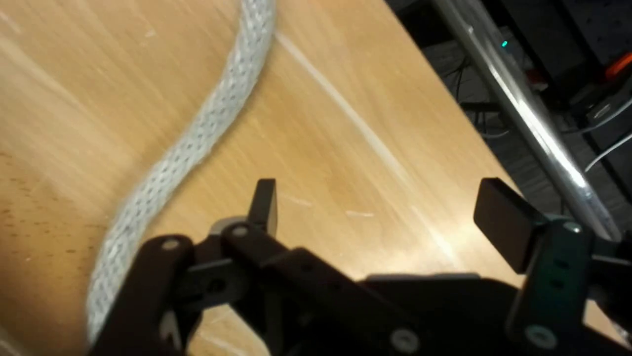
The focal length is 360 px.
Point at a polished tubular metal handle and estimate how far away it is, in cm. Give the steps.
Location: (525, 108)
Endpoints: (516, 127), (545, 107)
Apparent span = √((545 - 516)² + (127 - 107)²) = 35 px
Actual span ≈ 2.4 cm
Depth = focal length × actual span / apparent span = 360 × 2.4 / 35 = 24.7 cm
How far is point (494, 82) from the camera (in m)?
0.25
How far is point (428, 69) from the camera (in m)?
0.21
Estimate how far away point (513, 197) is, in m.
0.14
